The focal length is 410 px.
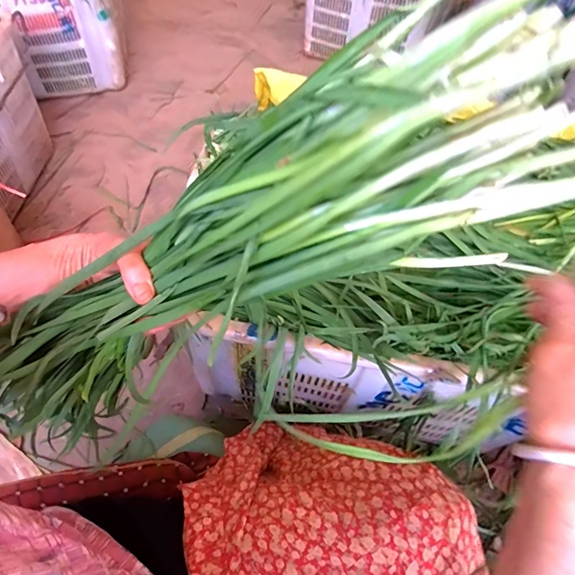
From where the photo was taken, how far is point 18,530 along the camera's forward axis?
8.31 inches

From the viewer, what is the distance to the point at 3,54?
1.003 metres

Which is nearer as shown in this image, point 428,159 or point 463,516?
point 428,159

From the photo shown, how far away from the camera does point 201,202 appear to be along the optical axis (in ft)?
0.873

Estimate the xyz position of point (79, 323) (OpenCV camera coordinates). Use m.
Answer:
(-0.188, 0.034, 0.336)

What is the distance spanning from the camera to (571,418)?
0.766 feet

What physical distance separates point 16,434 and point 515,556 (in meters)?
0.896

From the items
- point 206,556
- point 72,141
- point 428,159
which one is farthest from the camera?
point 72,141

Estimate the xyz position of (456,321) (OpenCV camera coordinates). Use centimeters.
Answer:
(18.7, 4.8, 50.3)

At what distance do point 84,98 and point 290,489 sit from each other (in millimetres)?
1611

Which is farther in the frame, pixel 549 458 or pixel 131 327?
pixel 131 327

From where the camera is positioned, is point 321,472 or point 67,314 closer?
point 67,314

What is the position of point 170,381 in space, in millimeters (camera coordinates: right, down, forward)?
(-263, 212, 841)

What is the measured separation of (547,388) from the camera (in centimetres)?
24.7

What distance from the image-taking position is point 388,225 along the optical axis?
247 millimetres

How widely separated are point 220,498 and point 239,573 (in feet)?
0.251

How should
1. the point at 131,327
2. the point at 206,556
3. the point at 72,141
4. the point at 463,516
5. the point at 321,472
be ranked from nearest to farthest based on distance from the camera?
the point at 131,327 → the point at 206,556 → the point at 463,516 → the point at 321,472 → the point at 72,141

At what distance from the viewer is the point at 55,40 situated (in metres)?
1.359

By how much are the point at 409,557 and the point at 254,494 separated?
16.0 centimetres

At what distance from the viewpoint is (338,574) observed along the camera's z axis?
354 mm

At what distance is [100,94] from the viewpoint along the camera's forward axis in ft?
5.055

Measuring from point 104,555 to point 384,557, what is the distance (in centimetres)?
26.2

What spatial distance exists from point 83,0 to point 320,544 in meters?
1.564
